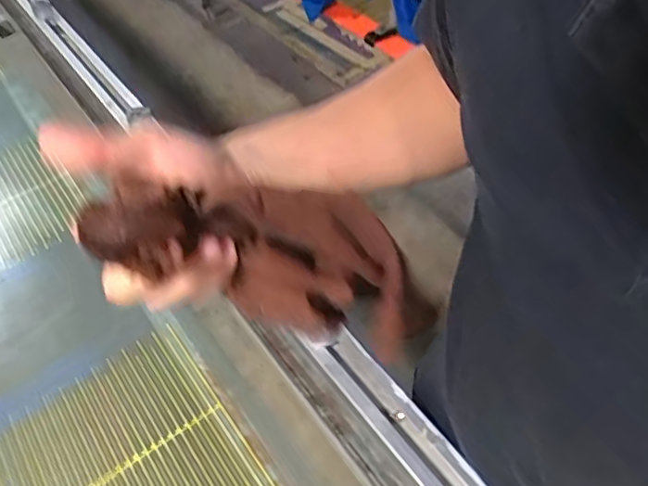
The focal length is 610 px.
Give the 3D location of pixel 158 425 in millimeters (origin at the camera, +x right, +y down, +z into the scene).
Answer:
(-182, 201, 670)

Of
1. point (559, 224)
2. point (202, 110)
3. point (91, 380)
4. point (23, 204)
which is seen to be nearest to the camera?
point (559, 224)

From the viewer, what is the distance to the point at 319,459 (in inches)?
57.34

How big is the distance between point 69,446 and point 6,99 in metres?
0.72

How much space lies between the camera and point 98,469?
2.114 feet

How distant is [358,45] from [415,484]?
1.84 metres

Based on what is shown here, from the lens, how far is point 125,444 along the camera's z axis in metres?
0.66

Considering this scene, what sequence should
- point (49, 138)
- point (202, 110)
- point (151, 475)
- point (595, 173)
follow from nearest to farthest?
point (595, 173)
point (49, 138)
point (151, 475)
point (202, 110)

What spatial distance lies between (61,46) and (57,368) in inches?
29.51

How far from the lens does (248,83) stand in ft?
7.93

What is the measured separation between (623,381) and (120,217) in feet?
0.86

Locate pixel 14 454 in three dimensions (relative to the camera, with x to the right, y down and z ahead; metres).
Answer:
(-0.334, 0.228, 0.655)

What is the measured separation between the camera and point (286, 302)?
382 millimetres

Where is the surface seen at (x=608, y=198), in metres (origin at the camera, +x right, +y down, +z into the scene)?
(0.125, -0.019, 0.266)

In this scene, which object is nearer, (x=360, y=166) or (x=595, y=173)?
(x=595, y=173)

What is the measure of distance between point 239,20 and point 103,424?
2.18m

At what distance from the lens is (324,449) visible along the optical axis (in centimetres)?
147.1

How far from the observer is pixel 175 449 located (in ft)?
2.15

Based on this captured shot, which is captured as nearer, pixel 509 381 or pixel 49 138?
pixel 49 138

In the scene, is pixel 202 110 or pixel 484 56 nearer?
pixel 484 56

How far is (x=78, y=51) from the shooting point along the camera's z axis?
120.7 cm

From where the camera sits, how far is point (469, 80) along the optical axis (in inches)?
12.76

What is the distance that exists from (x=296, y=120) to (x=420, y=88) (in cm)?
10.3
